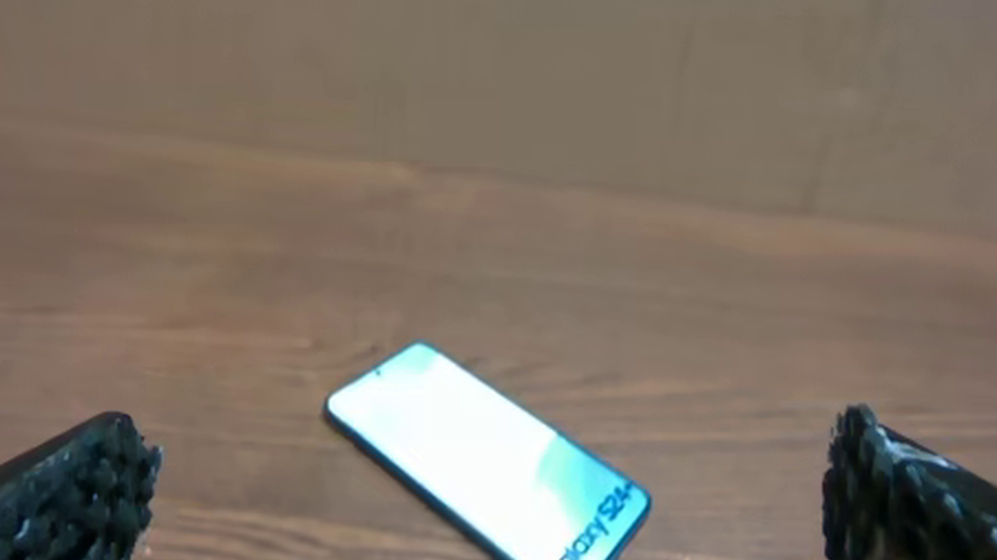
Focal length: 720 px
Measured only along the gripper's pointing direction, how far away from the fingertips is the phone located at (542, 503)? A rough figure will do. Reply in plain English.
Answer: To be level with the phone located at (542, 503), the gripper must still advance 16 centimetres.
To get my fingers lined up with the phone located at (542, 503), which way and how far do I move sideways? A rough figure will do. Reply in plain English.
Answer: Lining my fingers up with the phone located at (542, 503) takes a sideways move of 2 centimetres to the right.
